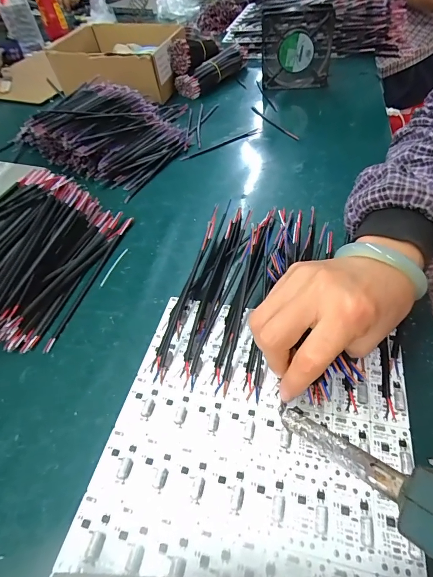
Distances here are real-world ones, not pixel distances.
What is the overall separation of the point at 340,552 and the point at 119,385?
183mm

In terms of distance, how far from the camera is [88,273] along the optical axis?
14.03 inches

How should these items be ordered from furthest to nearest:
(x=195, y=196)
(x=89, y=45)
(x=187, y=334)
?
(x=89, y=45), (x=195, y=196), (x=187, y=334)

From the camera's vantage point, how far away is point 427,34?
88.5cm

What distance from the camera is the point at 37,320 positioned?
0.319 meters

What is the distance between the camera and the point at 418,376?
246 millimetres

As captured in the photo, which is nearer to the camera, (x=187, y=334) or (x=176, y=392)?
(x=176, y=392)

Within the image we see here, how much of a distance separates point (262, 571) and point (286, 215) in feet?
1.004

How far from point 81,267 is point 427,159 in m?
0.354

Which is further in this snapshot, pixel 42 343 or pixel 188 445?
pixel 42 343

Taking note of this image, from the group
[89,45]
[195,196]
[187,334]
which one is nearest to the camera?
[187,334]

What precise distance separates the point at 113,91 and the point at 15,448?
1.625 ft

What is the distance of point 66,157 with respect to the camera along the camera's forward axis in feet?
1.577

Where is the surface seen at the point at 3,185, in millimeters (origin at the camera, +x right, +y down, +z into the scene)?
(-267, -132, 422)

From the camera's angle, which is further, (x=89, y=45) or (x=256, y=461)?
(x=89, y=45)

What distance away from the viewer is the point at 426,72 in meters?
0.925

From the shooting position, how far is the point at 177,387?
26.5cm

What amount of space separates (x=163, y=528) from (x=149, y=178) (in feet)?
1.291

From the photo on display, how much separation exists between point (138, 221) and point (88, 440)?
24.4cm

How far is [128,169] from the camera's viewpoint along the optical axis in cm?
46.7

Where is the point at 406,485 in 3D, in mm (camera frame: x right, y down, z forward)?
(78, 80, 136)

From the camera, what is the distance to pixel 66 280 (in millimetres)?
348

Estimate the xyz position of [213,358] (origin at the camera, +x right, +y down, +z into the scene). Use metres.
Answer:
(-0.002, 0.056, 0.276)
